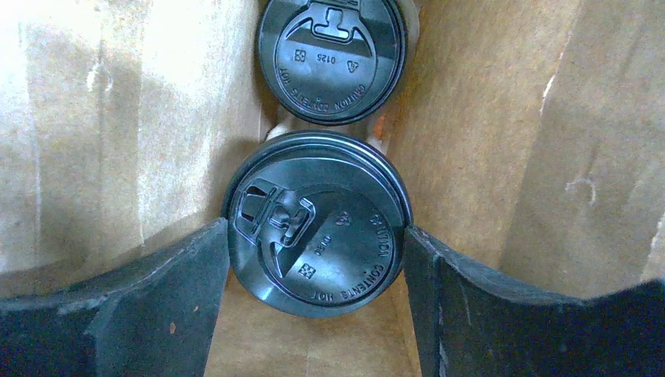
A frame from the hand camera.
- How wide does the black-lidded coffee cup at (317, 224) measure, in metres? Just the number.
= 0.07
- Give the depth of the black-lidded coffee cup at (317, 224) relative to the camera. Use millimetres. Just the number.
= 142
